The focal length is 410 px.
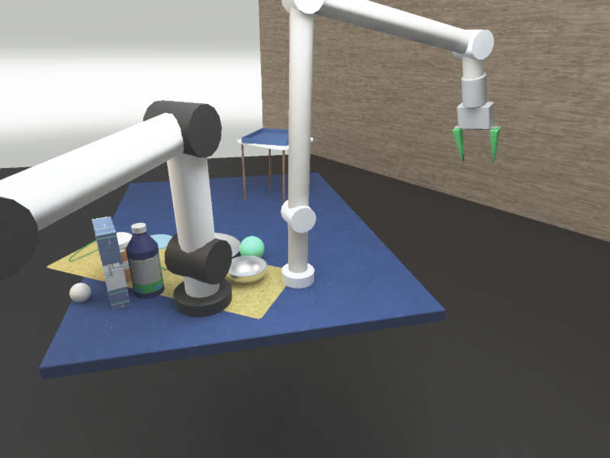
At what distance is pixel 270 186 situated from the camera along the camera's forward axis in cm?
167.3

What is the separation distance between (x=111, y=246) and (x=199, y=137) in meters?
0.311

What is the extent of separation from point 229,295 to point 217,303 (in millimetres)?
41

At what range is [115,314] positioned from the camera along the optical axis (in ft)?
2.916

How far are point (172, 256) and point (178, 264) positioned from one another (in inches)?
0.79

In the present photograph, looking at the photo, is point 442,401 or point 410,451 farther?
point 442,401

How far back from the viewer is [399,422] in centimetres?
163.6

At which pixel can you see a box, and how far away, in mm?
(111, 262), 862 mm

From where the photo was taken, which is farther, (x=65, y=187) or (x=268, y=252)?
(x=268, y=252)

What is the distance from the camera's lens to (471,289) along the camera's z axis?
2537 millimetres

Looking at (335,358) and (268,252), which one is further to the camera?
(335,358)

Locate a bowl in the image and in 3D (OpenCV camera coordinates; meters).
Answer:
(247, 269), at (-0.149, 0.104, 1.058)

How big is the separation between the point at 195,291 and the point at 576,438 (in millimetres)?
1604

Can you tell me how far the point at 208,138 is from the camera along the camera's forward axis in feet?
2.504

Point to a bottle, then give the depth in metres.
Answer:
(144,263), 0.910 metres

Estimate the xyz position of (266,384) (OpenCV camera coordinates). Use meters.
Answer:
(-0.171, 0.688, 1.813)

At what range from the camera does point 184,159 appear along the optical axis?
761 mm

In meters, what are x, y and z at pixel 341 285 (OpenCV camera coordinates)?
(0.091, 0.138, 1.008)

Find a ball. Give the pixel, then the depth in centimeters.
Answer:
(80, 292), 91.0 centimeters

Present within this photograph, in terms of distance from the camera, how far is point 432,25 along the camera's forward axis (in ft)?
2.842

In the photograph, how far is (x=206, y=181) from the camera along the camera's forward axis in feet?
2.646
